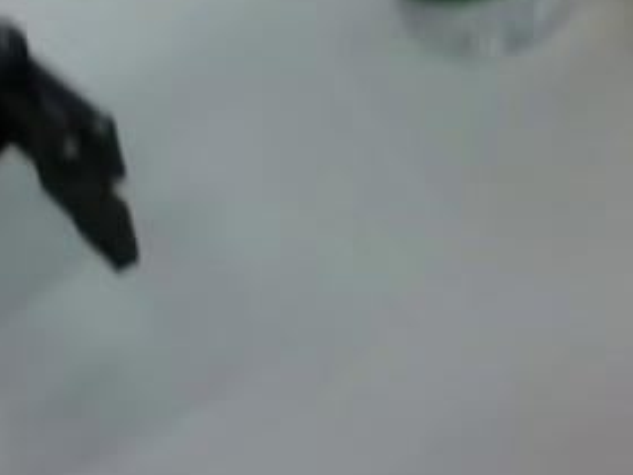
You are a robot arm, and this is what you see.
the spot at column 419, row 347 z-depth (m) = 0.409
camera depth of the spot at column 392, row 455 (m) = 0.383
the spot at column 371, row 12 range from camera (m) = 0.533
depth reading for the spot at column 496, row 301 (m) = 0.412
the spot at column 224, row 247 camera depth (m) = 0.463
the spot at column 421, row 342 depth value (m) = 0.409
